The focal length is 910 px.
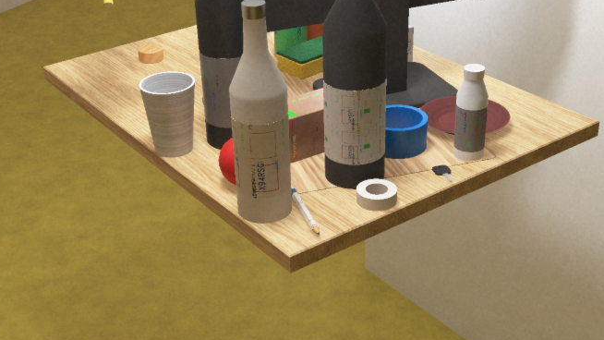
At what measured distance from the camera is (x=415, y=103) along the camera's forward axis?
153.7 centimetres

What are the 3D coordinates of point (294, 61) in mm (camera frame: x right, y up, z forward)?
(-14, 198, 1661)

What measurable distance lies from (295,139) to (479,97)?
0.910 ft

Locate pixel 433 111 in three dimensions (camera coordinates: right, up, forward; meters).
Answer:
(0.216, 0.096, 1.506)

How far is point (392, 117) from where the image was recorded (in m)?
1.448

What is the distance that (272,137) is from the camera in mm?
1184

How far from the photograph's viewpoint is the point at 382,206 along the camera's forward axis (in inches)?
49.60

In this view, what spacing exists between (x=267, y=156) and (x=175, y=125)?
0.247 meters

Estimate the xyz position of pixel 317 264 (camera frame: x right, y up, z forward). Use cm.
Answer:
(4.4, -27.2, 262.3)

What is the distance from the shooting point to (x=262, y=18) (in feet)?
3.704

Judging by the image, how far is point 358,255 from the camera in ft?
8.721

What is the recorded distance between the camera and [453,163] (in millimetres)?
1371

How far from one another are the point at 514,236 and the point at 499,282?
0.149m

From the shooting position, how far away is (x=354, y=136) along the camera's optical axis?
1273 mm

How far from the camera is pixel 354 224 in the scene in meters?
1.236

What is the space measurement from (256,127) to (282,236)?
0.153 metres
